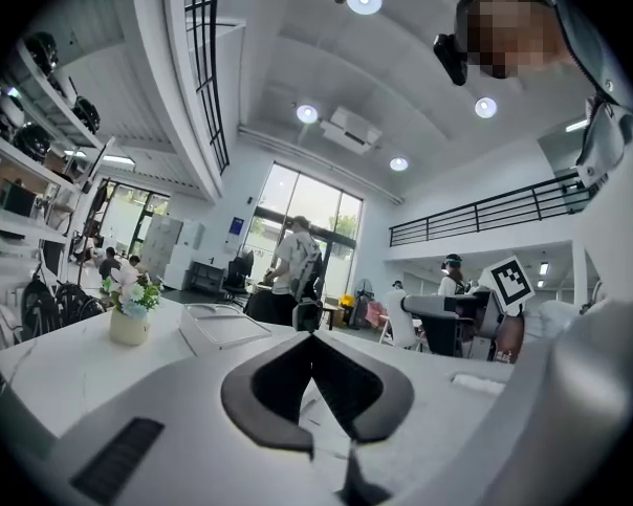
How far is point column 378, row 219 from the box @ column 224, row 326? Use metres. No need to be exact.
Looks like 5.9 m.
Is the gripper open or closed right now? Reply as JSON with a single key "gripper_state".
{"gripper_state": "closed"}
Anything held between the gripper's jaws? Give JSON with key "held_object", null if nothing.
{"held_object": null}
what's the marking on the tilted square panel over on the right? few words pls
black-and-white fiducial-style marker
